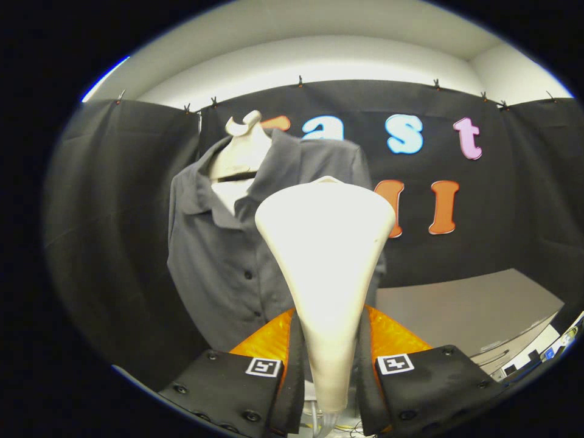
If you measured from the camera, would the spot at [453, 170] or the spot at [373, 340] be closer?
The spot at [373, 340].
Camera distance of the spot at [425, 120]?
About 68.2 cm.
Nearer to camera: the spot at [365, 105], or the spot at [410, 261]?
The spot at [365, 105].
